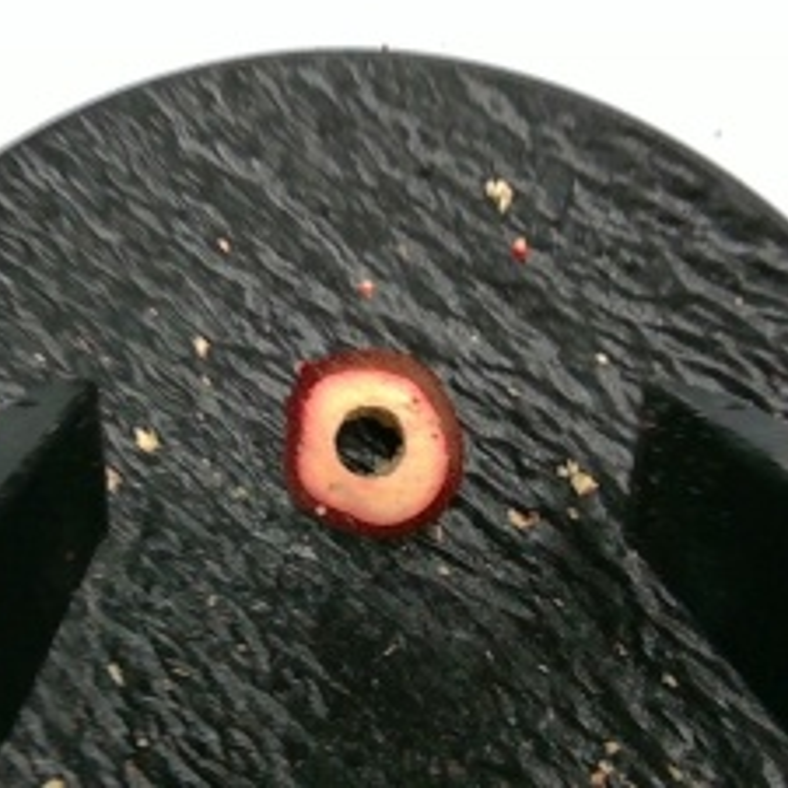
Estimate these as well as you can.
Would the gripper, opening to 5 cm, be wide enough for the cored red fruit slice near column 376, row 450?
Options: Yes | No
Yes
To reach the round black textured plate near column 288, row 656 in this image, which way should the cored red fruit slice go vertically?
Options: down | up
down
